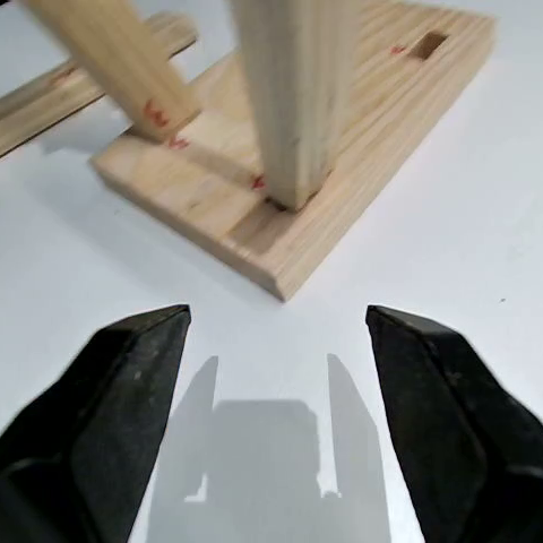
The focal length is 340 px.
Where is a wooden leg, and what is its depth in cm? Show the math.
Location: (104, 34)
Edges: (91, 74), (144, 26)
Span in pixels = sqrt((144 - 91)**2 + (74 - 26)**2) = 72 px
Actual span ~ 3.7 cm
Distance = focal length * actual span / span in pixels = 340 * 3.7 / 72 = 17.5 cm
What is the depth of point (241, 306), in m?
0.168
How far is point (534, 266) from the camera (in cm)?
15.9
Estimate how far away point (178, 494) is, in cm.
13.5
